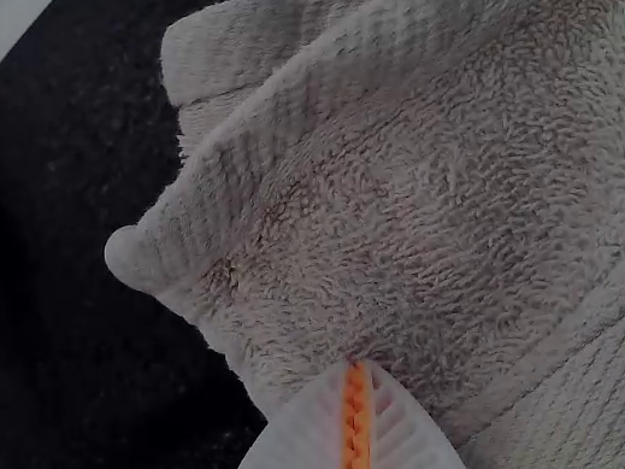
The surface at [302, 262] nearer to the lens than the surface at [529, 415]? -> no
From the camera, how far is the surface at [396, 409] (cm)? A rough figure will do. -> 11 centimetres
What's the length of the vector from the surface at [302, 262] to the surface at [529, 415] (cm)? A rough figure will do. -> 6 centimetres
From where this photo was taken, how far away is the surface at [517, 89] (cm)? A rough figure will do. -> 12 centimetres
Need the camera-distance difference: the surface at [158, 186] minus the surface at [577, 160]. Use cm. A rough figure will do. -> 8 centimetres
